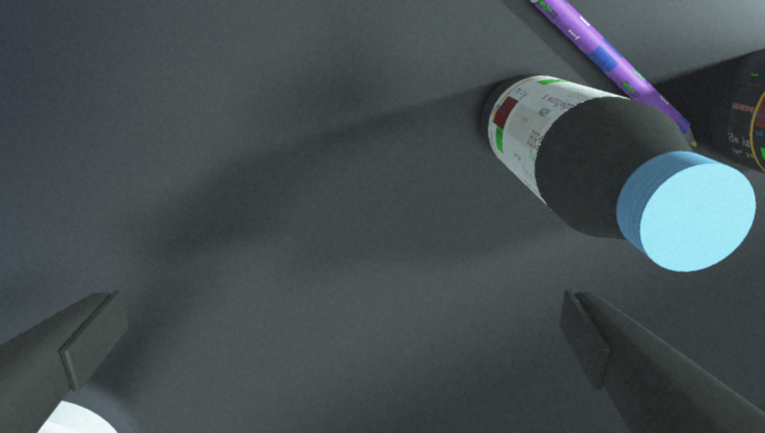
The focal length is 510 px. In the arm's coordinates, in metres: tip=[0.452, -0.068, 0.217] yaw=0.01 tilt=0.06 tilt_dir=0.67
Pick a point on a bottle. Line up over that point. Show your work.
Bottle: at (618, 170)
Going straight down, the gripper lands at: (350, 157)
Gap right in the picture ≈ 0.079 m
Gap up in the picture ≈ 0.026 m, ignoring height (the point only appears below the landing spot because of the viewpoint)
Picture right, in the arm's axes = (cos(yaw), sin(yaw)) = (cos(0.01), sin(0.01)) = (1.000, 0.010)
Picture up, in the arm's axes = (-sin(yaw), cos(yaw)) = (-0.010, 1.000)
Move = gap right * picture right + gap up * picture up = 0.079 * (1.000, 0.010) + 0.026 * (-0.010, 1.000) = (0.079, 0.027) m
Goal = tip + move = (0.452, -0.068) + (0.079, 0.027) = (0.531, -0.041) m
Distance to move = sqrt(0.079^2 + 0.027^2) = 0.083 m
Lined up before moving (within 0.02 m)? 0.083 >= 0.02, so no
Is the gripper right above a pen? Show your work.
Pen: at (609, 59)
Going straight down, the gripper lands at: (350, 157)
Gap right in the picture ≈ 0.126 m
Gap up in the picture ≈ 0.049 m
Picture right, in the arm's axes = (cos(yaw), sin(yaw)) = (cos(0.01), sin(0.01)) = (1.000, 0.010)
Picture up, in the arm's axes = (-sin(yaw), cos(yaw)) = (-0.010, 1.000)
Move = gap right * picture right + gap up * picture up = 0.126 * (1.000, 0.010) + 0.049 * (-0.010, 1.000) = (0.126, 0.050) m
Goal = tip + move = (0.452, -0.068) + (0.126, 0.050) = (0.578, -0.018) m
Distance to move = sqrt(0.126^2 + 0.050^2) = 0.136 m
Lined up (within 0.02 m)? 0.136 >= 0.02, so no
